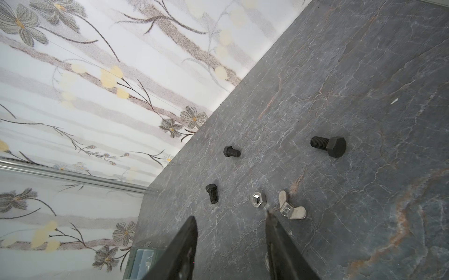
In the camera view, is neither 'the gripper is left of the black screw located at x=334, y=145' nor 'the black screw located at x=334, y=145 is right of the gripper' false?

Yes

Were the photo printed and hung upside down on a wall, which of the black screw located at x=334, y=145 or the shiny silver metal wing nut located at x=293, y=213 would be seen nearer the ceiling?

The shiny silver metal wing nut

